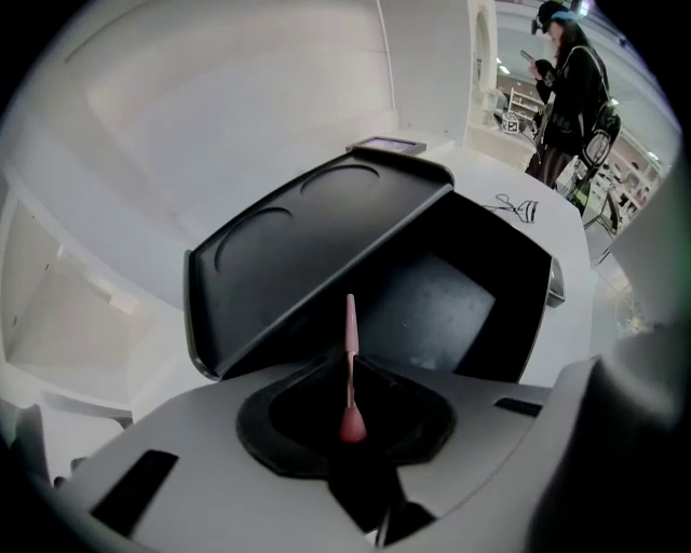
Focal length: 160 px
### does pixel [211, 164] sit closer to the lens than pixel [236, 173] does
yes

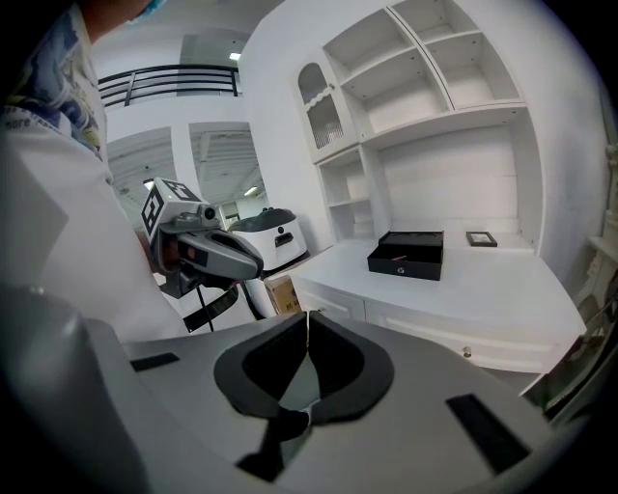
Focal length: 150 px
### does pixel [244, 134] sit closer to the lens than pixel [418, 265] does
no

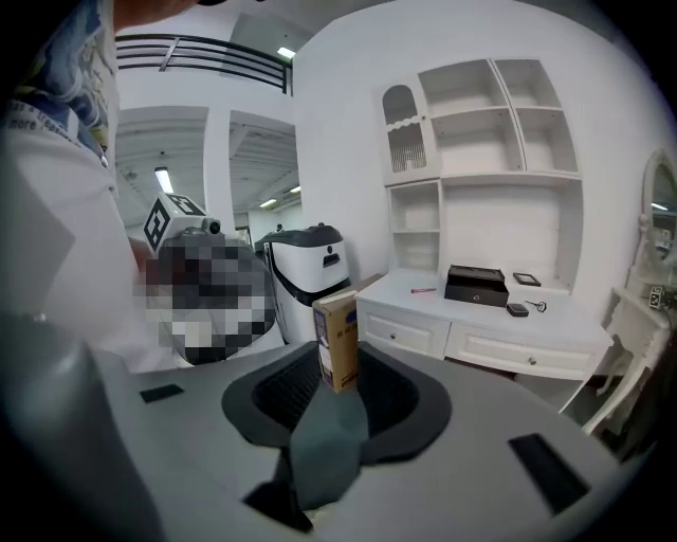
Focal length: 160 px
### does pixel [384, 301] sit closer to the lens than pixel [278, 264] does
yes

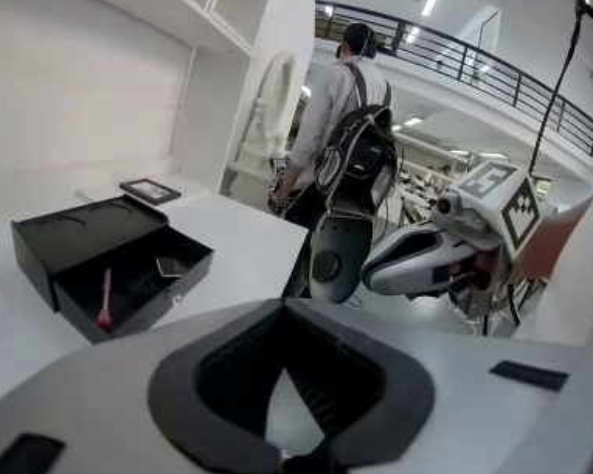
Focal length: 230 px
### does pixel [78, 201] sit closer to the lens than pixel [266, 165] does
yes

